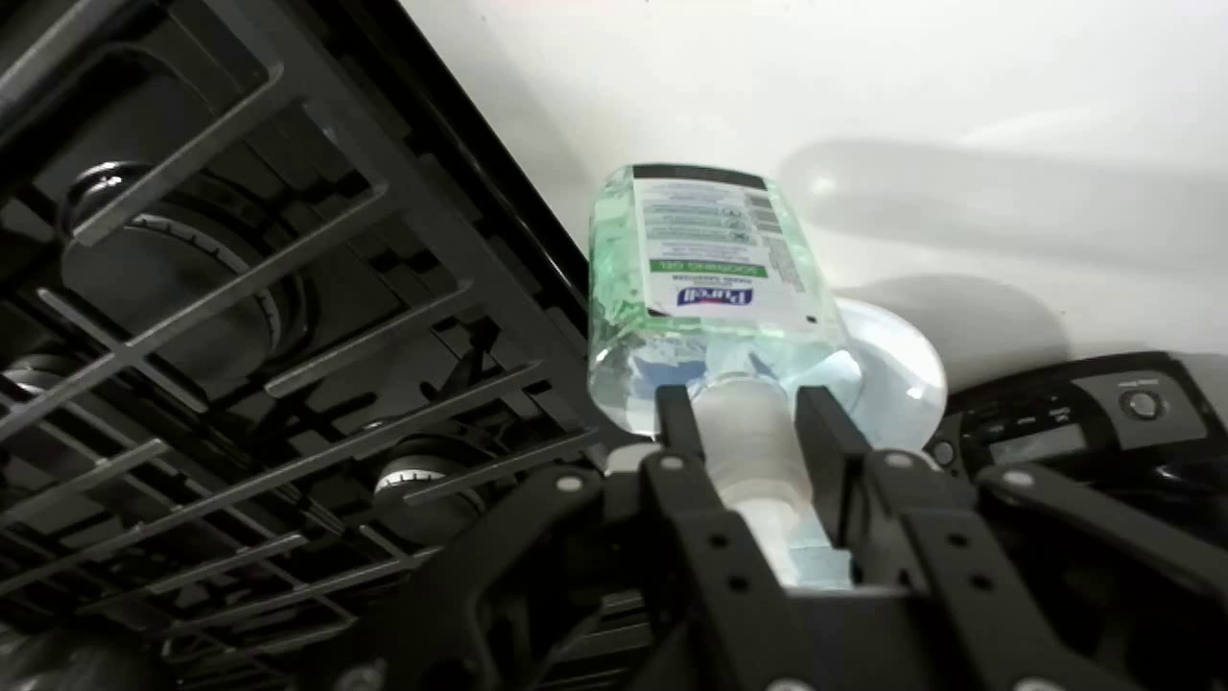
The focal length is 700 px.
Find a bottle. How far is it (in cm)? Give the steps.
Pixel: (714, 315)
Opposite edges: (589, 372), (861, 374)
Apparent size = √((861 - 589)² + (374 - 372)²) = 272 px
Real size ≈ 7.1 cm
Depth = focal length × real size / apparent size = 700 × 7.1 / 272 = 18.3 cm
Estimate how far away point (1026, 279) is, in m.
0.309
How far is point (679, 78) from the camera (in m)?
0.264
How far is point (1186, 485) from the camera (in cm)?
30.5
